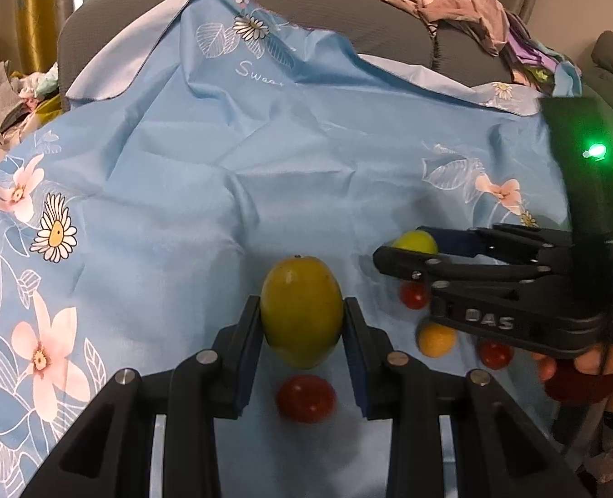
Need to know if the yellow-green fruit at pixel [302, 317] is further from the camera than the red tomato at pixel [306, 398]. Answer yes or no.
no
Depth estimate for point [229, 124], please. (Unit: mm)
Maybe 290 mm.
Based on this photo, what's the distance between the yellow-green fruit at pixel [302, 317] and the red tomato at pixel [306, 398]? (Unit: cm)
It's about 6.3 cm.
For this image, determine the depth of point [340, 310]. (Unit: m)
Roughly 0.106 m from the viewpoint.
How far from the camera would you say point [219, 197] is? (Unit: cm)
It's roughly 18.7 cm from the lens.
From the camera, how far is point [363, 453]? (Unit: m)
Roughly 0.132 m.
